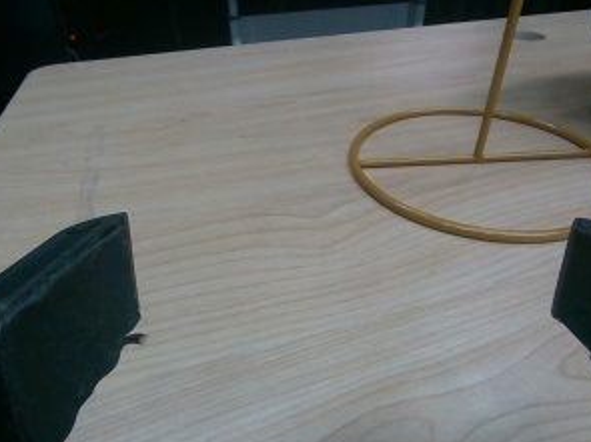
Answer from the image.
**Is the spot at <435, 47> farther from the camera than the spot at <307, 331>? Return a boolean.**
True

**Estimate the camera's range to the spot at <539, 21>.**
57.1 cm.

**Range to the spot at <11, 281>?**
6.4 cm.

